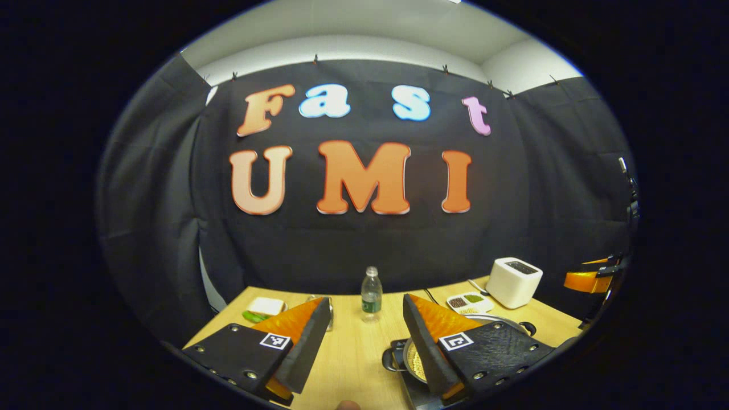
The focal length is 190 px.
Operator: How far off is the spot at pixel [397, 214] from whoever took this picture? Use a full sentence.
Robot: The spot at pixel [397, 214] is at a depth of 75.0 cm.
Operator: Between the spot at pixel [463, 188] and the spot at pixel [343, 309], which is further from where the shot was taken? Use a full sentence.
Robot: For the spot at pixel [343, 309] versus the spot at pixel [463, 188], the deeper object is the spot at pixel [463, 188].
Operator: What's the depth of the spot at pixel [374, 159] in this frame? Use a full sentence.
Robot: In this image, the depth of the spot at pixel [374, 159] is roughly 70.7 cm.
Operator: At what distance from the camera does the spot at pixel [444, 158] appear? Use a full sentence.
Robot: The scene depth at the spot at pixel [444, 158] is 72.0 cm.
Operator: Please compute the straight-line distance between the spot at pixel [350, 236] and the spot at pixel [444, 158]. Use a full sentence.
Robot: From the spot at pixel [350, 236] to the spot at pixel [444, 158] it is 56.5 cm.
Operator: what depth is the spot at pixel [230, 156] at
Use a full sentence.
Robot: In this image, the depth of the spot at pixel [230, 156] is roughly 65.9 cm.
Operator: What's the camera depth reading for the spot at pixel [350, 236]? Use a full sentence.
Robot: From where the picture was taken, the spot at pixel [350, 236] is about 75.5 cm away.
